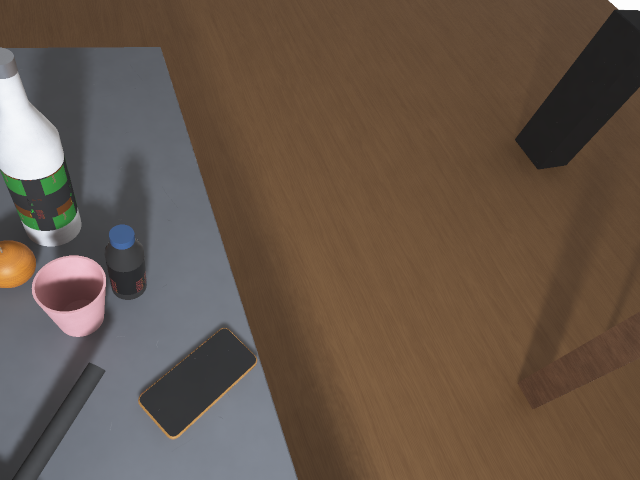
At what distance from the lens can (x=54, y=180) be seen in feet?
2.044

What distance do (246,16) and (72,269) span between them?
8.370 feet

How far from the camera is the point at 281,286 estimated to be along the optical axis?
1.822 meters

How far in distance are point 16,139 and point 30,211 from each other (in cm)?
12.6

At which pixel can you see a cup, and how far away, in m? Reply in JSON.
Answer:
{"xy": [72, 293], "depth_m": 0.661}

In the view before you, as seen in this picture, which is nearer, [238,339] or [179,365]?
[179,365]

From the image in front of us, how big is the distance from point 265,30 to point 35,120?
8.017 feet

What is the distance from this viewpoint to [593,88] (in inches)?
89.18

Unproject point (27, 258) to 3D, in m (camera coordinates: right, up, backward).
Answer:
(-0.395, -0.025, -0.647)

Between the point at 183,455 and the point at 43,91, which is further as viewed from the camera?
the point at 43,91

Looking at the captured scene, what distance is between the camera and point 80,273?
637 mm

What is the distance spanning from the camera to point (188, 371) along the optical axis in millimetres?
653

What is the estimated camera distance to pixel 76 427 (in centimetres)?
59.0

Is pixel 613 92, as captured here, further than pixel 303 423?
Yes

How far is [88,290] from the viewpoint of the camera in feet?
2.177

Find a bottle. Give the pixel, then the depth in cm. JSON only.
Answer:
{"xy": [125, 263], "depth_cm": 62.4}

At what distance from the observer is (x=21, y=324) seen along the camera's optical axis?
25.32 inches

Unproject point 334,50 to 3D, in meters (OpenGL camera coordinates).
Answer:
(0.085, 1.114, -2.816)

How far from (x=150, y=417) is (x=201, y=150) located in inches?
65.20
